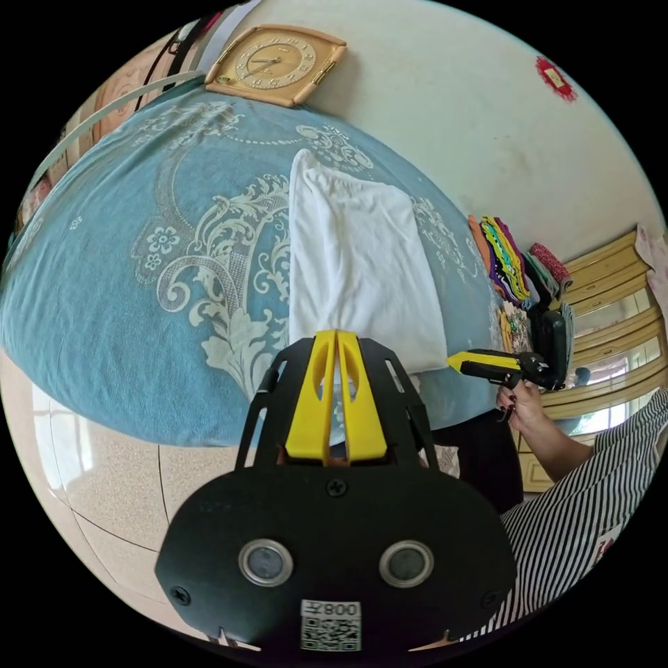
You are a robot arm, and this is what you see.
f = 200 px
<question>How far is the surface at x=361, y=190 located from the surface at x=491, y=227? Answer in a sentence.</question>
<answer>The surface at x=361, y=190 and the surface at x=491, y=227 sit about 119.2 cm from each other.</answer>
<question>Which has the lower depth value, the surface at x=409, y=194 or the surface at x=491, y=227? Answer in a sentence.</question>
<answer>Of the two, the surface at x=409, y=194 and the surface at x=491, y=227, the one nearest the camera is the surface at x=409, y=194.</answer>
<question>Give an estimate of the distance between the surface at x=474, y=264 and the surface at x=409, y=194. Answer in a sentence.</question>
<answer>A straight line from the surface at x=474, y=264 to the surface at x=409, y=194 would be 51.3 cm long.</answer>
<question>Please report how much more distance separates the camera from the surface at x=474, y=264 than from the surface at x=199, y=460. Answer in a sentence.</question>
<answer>The front-to-back separation from the surface at x=199, y=460 back to the surface at x=474, y=264 is 17.3 cm.</answer>
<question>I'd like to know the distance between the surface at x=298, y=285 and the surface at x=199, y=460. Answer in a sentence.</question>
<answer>From the surface at x=298, y=285 to the surface at x=199, y=460 it is 93.6 cm.</answer>
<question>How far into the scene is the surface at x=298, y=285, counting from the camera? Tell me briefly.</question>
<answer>The depth of the surface at x=298, y=285 is 26.2 cm.</answer>
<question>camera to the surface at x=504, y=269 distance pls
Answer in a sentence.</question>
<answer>The surface at x=504, y=269 has a depth from the camera of 88.5 cm.</answer>
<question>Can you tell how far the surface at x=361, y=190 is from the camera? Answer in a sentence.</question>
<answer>Relative to the camera, the surface at x=361, y=190 sits at a depth of 42.4 cm.</answer>
